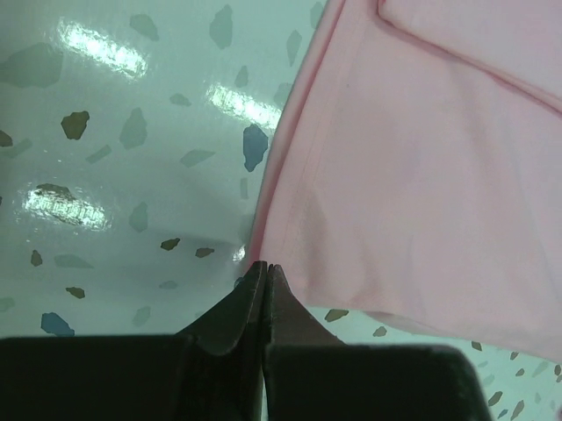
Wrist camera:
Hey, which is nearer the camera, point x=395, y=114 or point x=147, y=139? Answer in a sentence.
When point x=395, y=114 and point x=147, y=139 are compared by distance to the camera, the closer is point x=147, y=139.

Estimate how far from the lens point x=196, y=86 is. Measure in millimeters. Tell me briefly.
The depth of point x=196, y=86 is 146 millimetres.

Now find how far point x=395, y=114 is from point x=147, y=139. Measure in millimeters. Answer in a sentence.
A straight line from point x=147, y=139 to point x=395, y=114 would be 124 millimetres long.

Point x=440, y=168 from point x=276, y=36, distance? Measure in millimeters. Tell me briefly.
From point x=440, y=168 to point x=276, y=36 it is 119 millimetres.

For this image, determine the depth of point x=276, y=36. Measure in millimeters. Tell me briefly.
From the lens, point x=276, y=36 is about 152 millimetres away.

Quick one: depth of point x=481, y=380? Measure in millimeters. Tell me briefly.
The camera sees point x=481, y=380 at a depth of 270 millimetres.

